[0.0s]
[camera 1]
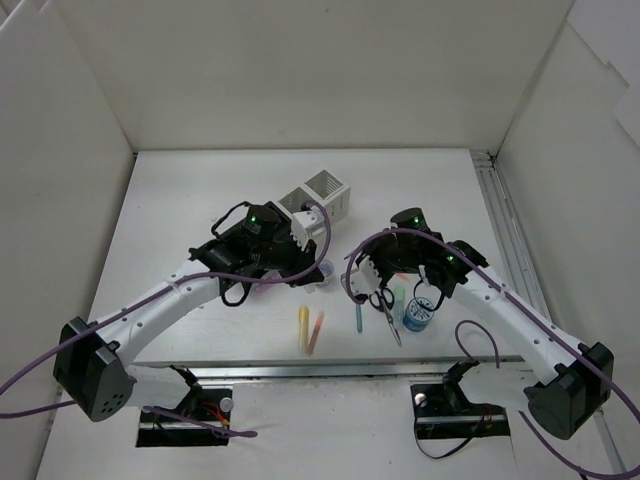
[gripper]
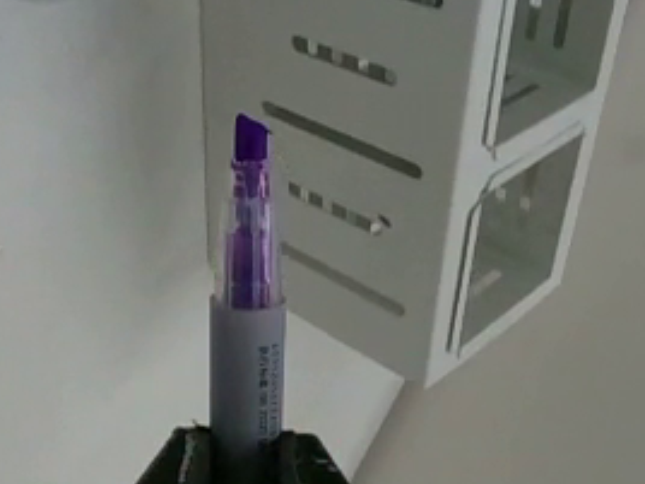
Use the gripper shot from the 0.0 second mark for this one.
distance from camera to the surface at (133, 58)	367 mm.
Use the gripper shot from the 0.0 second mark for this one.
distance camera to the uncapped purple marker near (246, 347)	133 mm.
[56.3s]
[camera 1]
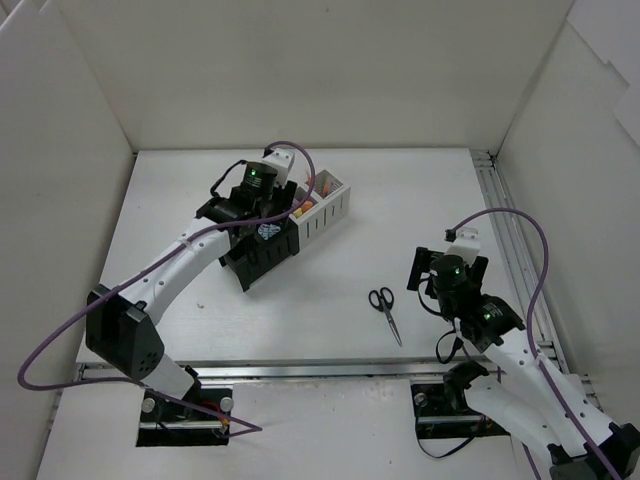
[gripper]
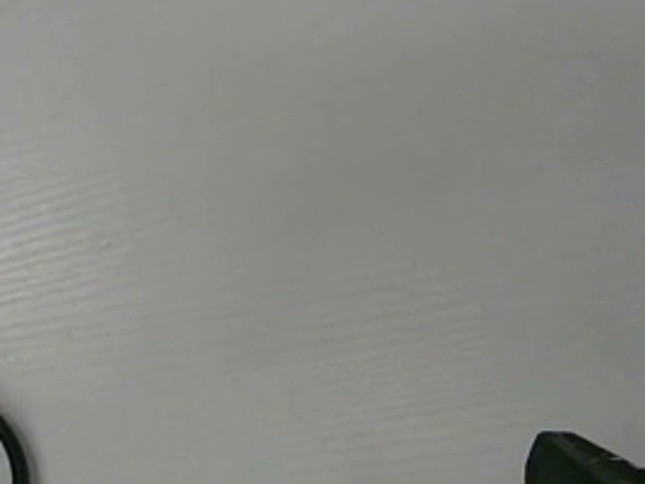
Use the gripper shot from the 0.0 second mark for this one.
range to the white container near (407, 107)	333 mm.
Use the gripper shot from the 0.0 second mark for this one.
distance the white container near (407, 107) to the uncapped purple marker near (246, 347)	213 mm.
